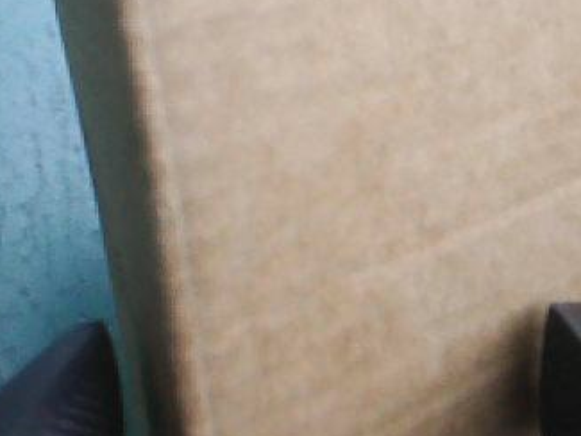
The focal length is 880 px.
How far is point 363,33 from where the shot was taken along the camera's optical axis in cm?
9.7

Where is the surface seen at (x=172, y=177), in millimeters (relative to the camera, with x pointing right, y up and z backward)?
(-12, 4, -88)

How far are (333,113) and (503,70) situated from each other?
0.091 ft

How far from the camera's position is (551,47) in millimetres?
116

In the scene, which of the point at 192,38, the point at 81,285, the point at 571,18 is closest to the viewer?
the point at 192,38

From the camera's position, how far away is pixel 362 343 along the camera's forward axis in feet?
0.354

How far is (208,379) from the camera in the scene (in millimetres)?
96

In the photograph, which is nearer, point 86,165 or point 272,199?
point 272,199

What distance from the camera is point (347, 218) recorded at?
102mm

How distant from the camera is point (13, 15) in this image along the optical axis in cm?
34.3

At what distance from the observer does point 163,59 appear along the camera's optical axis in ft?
0.275

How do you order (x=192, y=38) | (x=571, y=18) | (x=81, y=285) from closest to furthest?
(x=192, y=38) < (x=571, y=18) < (x=81, y=285)

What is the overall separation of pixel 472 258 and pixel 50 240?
23.3 centimetres

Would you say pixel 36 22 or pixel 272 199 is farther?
pixel 36 22

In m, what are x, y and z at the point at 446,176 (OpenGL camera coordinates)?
(0.019, 0.005, -0.110)

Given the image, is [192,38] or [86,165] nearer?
[192,38]

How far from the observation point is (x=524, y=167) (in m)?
0.118

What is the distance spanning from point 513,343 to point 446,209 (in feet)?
0.086

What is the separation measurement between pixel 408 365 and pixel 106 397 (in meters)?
0.038

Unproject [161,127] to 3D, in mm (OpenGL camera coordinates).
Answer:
(-12, 9, -86)

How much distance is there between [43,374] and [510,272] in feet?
0.201

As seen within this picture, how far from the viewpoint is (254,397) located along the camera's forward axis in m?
0.100

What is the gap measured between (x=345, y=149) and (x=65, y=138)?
0.253 metres
